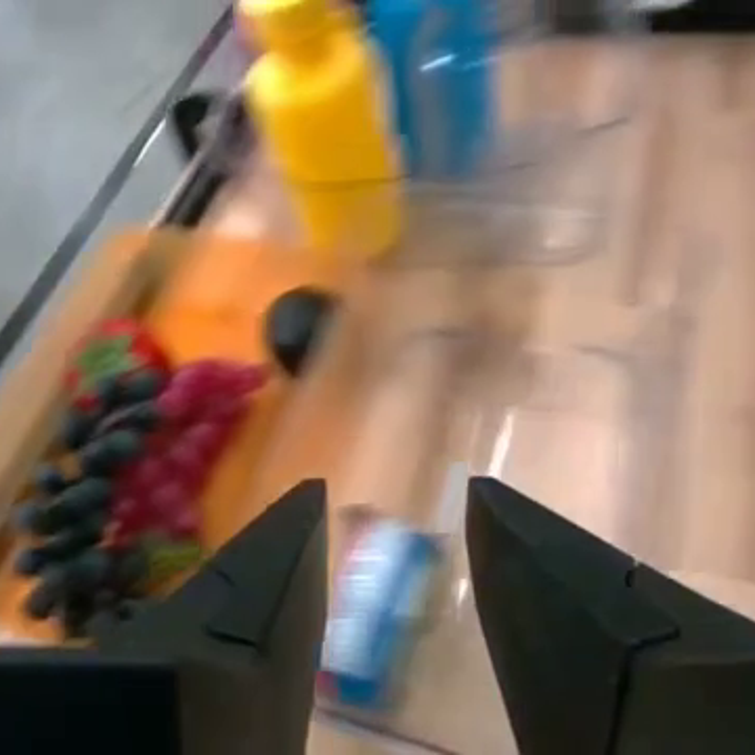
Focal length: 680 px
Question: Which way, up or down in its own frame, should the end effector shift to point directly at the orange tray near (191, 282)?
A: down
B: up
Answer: A: down

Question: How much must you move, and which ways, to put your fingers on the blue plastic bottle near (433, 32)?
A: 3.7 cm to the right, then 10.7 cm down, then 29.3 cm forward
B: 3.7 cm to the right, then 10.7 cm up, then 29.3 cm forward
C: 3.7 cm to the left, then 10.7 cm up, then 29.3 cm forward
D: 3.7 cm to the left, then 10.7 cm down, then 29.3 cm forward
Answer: B: 3.7 cm to the right, then 10.7 cm up, then 29.3 cm forward

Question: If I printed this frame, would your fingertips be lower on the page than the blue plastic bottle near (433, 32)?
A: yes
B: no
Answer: A: yes

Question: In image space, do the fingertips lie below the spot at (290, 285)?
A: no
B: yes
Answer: B: yes

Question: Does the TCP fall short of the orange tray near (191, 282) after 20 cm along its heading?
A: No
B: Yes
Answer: B: Yes

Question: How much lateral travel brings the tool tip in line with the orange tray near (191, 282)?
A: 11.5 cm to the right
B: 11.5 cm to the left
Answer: B: 11.5 cm to the left

